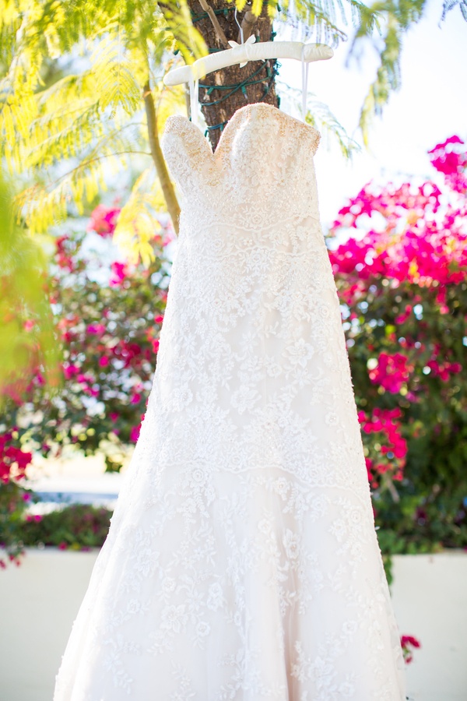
width of the lace bodice located at (244, 168)?
[A] 0.36 m
[B] 1.71 m
[C] 0.60 m
[D] 1.01 m
A

how long is the white hanger
[A] 0.20 m
[B] 0.42 m
B

